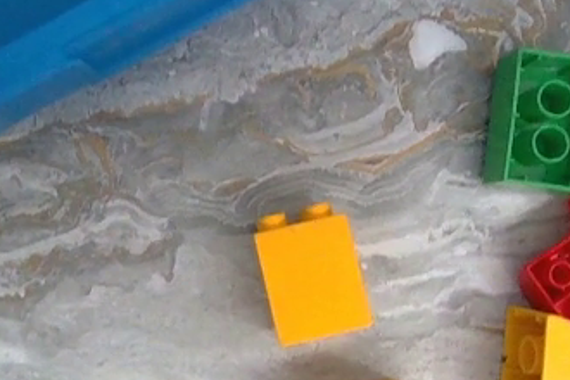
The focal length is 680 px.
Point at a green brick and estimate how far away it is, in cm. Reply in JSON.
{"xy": [550, 94], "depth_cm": 24.1}
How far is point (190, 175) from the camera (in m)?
0.26
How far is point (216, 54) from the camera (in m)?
0.26
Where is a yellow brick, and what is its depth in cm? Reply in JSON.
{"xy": [550, 368], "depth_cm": 22.1}
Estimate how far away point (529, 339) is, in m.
0.23
